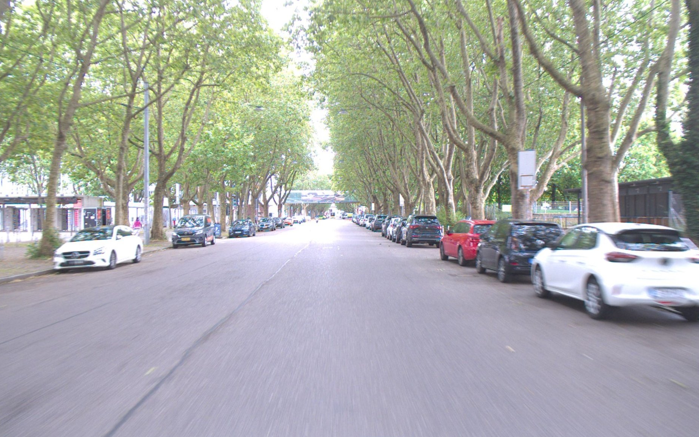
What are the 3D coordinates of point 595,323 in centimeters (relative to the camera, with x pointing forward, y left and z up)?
(892, -361, -146)

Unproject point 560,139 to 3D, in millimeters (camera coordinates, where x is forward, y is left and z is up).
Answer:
(45337, -15744, 5574)

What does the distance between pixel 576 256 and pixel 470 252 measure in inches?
346

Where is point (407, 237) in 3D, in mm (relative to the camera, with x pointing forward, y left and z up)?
(32362, -3058, -938)

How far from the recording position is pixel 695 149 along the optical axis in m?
23.8

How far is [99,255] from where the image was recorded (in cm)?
1983

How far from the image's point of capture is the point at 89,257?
64.6ft

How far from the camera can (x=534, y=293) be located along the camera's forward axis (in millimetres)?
12409

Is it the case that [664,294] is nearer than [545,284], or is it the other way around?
[664,294]

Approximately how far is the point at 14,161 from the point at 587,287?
129ft

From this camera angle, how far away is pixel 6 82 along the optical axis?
32.7m

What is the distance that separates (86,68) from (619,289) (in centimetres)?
2294

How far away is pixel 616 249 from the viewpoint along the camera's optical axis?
30.4 ft

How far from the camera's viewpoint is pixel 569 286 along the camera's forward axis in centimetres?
1059

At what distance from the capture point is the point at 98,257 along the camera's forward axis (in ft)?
64.9

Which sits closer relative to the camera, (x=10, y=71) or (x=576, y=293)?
(x=576, y=293)

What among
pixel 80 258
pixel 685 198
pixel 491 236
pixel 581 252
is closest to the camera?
pixel 581 252

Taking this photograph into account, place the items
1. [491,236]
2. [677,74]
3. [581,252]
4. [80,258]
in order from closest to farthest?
[581,252]
[491,236]
[80,258]
[677,74]

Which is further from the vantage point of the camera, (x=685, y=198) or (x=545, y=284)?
(x=685, y=198)

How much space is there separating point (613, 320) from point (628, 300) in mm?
370

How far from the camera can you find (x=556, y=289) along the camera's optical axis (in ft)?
37.1

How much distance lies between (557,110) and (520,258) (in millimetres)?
43776

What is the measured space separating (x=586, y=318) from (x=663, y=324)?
3.50ft
